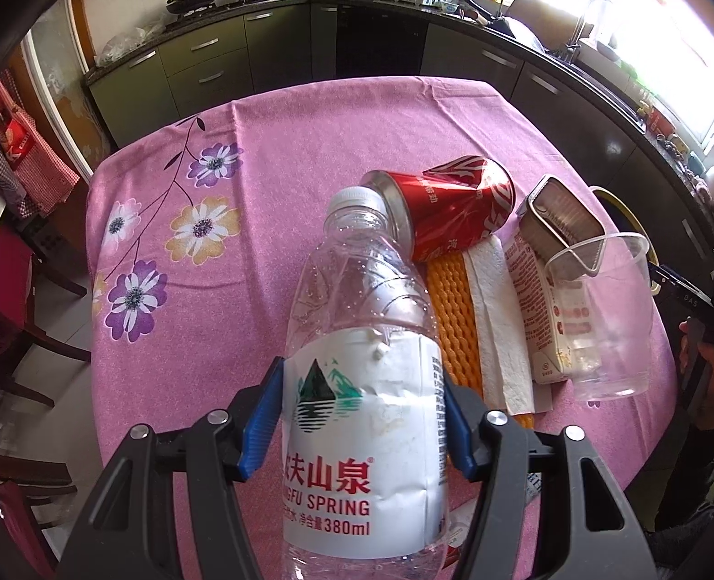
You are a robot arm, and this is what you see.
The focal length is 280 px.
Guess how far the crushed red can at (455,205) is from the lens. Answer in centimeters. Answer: 15.7 centimeters.
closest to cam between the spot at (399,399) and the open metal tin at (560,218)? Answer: The spot at (399,399).
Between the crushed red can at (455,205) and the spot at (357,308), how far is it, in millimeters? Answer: 106 millimeters.
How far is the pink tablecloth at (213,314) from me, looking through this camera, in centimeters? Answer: 17.9 centimeters.
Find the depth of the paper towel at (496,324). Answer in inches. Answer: 5.9 inches.
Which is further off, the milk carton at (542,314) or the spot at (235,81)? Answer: The spot at (235,81).
